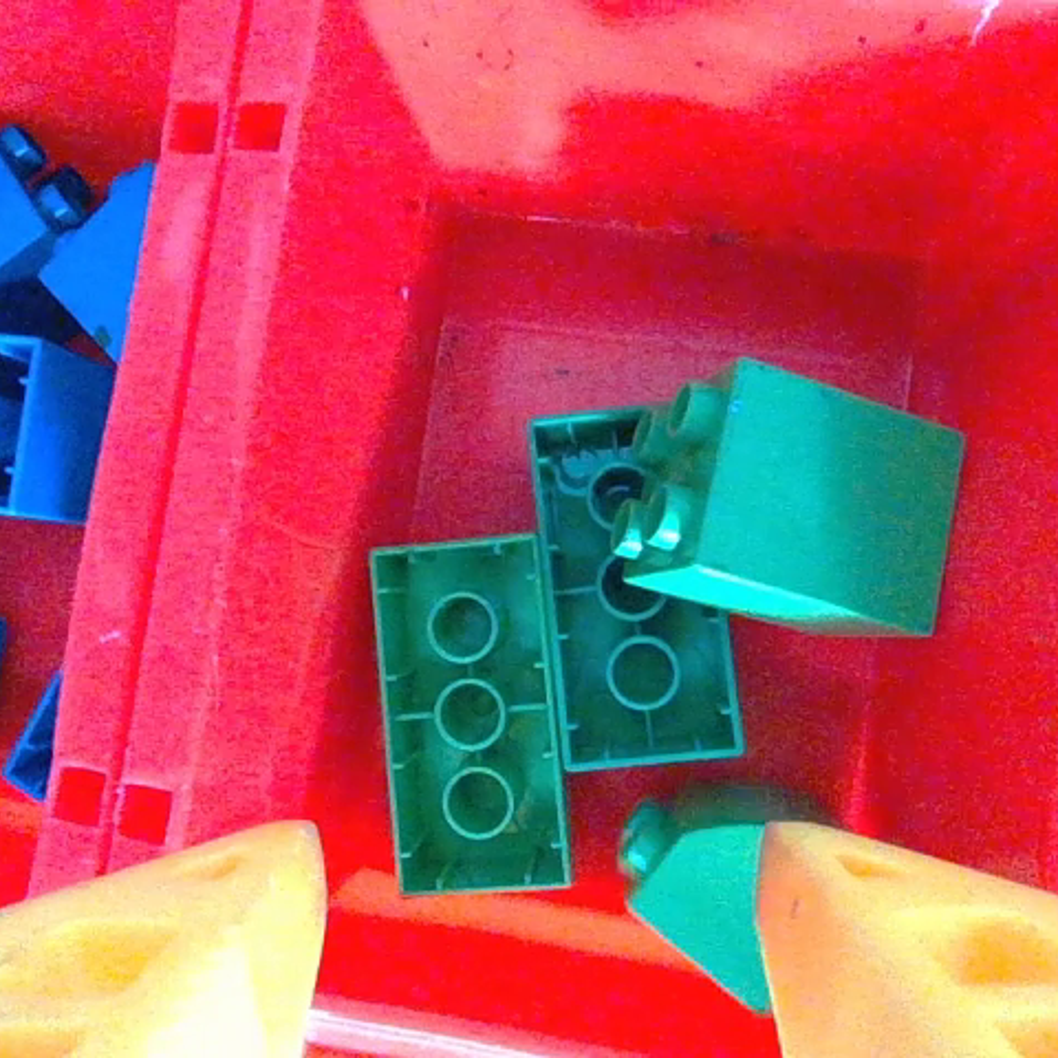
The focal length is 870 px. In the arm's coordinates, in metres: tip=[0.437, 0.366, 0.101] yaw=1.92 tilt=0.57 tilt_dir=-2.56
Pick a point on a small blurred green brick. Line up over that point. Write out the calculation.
Small blurred green brick: at (702, 884)
Going straight down, the gripper lands at: (589, 773)
Error right in the picture ≈ 0.019 m
Error up in the picture ≈ -0.017 m
Picture right, in the arm's axes = (cos(yaw), sin(yaw)) = (cos(1.92), sin(1.92)) = (-0.342, 0.940)
Picture up, in the arm's axes = (-sin(yaw), cos(yaw)) = (-0.940, -0.342)
Move = error right × picture right + error up × picture up = 0.019 × (-0.342, 0.940) + (-0.017) × (-0.940, -0.342) = (0.009, 0.024) m
Target = tip + move = (0.437, 0.366) + (0.009, 0.024) = (0.446, 0.390) m
Distance to move = √(0.009² + 0.024²) = 0.026 m
Already lined up (within 0.02 m)? 0.026 ≥ 0.02, so no
